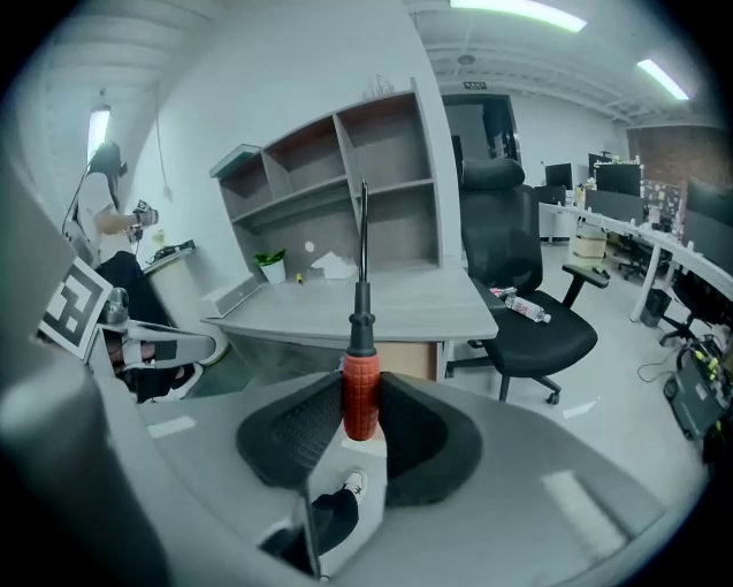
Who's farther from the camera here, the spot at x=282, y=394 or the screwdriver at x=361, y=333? the screwdriver at x=361, y=333
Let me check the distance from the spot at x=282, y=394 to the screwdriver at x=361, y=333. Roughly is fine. approx. 2 inches
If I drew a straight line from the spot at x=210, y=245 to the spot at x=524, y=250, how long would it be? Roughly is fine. approx. 77 inches
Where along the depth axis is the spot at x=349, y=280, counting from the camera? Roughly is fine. approx. 24 inches
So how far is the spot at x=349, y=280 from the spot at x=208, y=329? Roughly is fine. approx. 43 inches
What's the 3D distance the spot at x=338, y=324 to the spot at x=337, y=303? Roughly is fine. approx. 4 inches
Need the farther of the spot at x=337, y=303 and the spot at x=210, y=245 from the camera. the spot at x=210, y=245
